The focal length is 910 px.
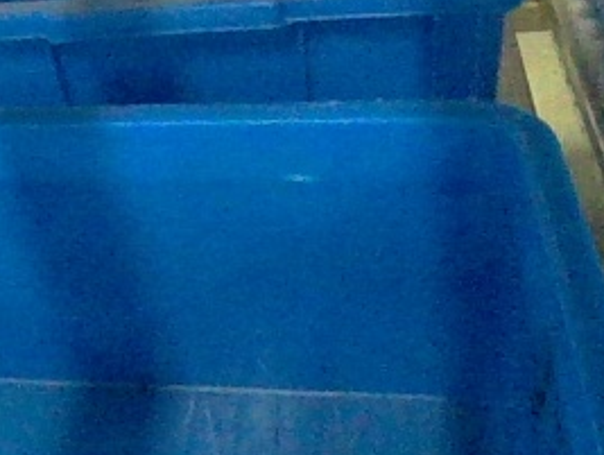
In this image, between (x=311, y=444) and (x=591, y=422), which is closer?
(x=591, y=422)

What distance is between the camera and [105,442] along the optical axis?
1.399ft

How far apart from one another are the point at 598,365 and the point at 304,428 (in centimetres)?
20.3

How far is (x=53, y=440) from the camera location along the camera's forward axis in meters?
0.429

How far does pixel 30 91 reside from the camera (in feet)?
1.637

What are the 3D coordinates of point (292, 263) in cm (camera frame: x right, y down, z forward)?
(-0.5, 1.7, 41.3)

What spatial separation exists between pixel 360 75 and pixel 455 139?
0.463ft

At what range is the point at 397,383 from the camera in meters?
0.439

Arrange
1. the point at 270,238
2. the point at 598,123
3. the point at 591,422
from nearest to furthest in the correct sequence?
1. the point at 591,422
2. the point at 270,238
3. the point at 598,123

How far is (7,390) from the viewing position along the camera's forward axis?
17.77 inches

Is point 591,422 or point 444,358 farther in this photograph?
point 444,358

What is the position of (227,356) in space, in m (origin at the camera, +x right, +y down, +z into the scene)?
(-0.037, 0.063, 0.443)

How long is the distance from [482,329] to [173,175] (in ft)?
0.501

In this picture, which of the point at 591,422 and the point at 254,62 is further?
the point at 254,62

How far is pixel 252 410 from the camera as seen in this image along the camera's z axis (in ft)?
1.425

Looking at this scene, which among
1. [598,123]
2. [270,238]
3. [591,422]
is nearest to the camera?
[591,422]

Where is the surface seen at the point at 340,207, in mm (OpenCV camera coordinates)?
(15, -8, 390)

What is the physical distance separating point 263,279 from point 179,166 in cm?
7.0

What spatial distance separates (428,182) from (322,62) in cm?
13.4

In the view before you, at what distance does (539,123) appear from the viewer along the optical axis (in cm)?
35.4

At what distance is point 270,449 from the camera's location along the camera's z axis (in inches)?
16.51

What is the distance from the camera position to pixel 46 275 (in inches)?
16.75

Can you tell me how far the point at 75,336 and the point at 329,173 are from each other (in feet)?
0.518
